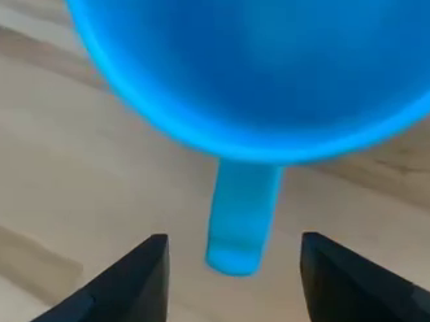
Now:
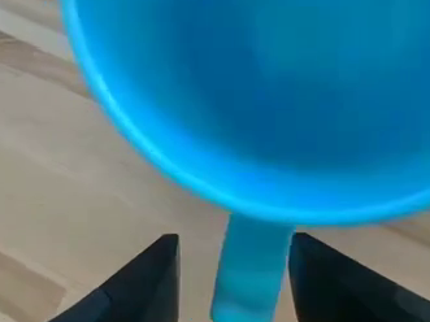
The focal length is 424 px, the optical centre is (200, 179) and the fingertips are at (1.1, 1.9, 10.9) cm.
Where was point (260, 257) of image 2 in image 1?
[249, 200]
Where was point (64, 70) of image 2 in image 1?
[73, 63]
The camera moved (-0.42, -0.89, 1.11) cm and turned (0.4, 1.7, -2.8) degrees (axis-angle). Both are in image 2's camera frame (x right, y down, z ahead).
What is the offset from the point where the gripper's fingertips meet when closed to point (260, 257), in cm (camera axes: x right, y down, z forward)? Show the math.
Match in image 1: (249, 200)
Lens distortion: small
With the camera's turn undone = (249, 200) rotated by (-0.4, -1.7, 2.8) degrees = (235, 205)
Disparity in y = 205 − 257 = -52 px
Pixels from centre = 205 − 179 = 26 px
Depth = (focal length × move down − pixels from centre × move ahead) / disparity = (424 × (-0.89) − 26 × 1.11) / (-52) = (-377.36 − 28.86) / (-52) = -406.22 / (-52) = 7.8 cm
Right of the camera = (x − centre x) × depth / focal length = (260 − 200) × 7.8 / 424 = 1.1 cm
Down from the camera = (y − centre y) × depth / focal length = (257 − 179) × 7.8 / 424 = 1.4 cm
From the fingertips = (right, down, depth) − fingertips = (1.1, 1.4, 7.8) − (1.1, 1.9, 10.9) = (0.0, -0.5, -3.1) cm
Would the fingertips close on that exact spot? maybe
